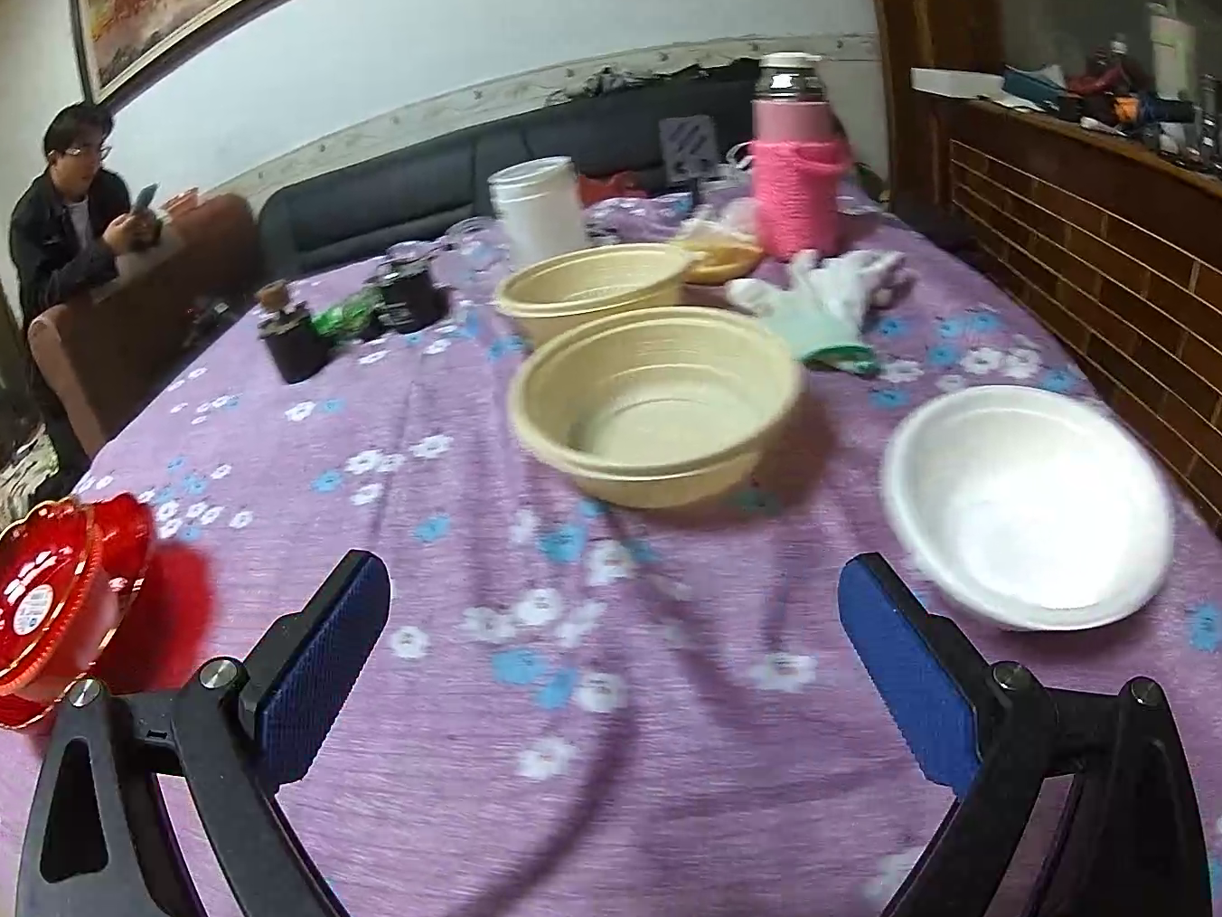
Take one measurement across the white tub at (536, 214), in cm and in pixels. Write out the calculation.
Physical span ≈ 8.6 cm
Edge pixels: (499, 222), (581, 197)
Span in pixels = sqrt((581 - 499)^2 + (222 - 197)^2) = 86 px
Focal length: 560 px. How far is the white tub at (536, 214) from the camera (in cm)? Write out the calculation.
Distance = focal length * physical span / span in pixels = 560 * 8.6 / 86 = 56.0 cm
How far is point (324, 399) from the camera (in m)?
0.426
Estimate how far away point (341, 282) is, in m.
0.702
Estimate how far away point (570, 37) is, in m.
1.472
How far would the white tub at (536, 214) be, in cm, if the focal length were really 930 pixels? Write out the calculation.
Distance = focal length * physical span / span in pixels = 930 * 8.6 / 86 = 93.0 cm
